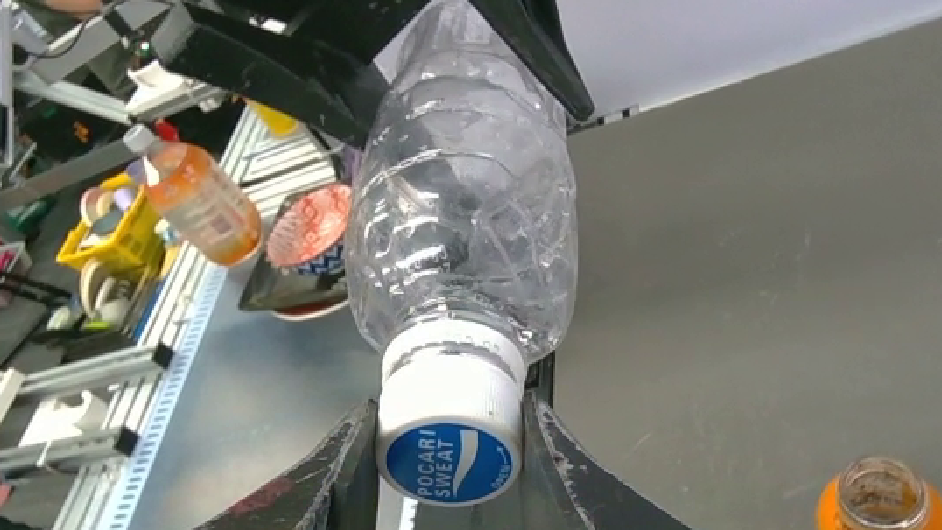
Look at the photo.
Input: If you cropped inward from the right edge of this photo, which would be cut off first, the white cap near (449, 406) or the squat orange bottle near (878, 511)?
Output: the squat orange bottle
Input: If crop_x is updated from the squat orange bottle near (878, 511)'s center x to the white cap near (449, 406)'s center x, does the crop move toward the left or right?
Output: left
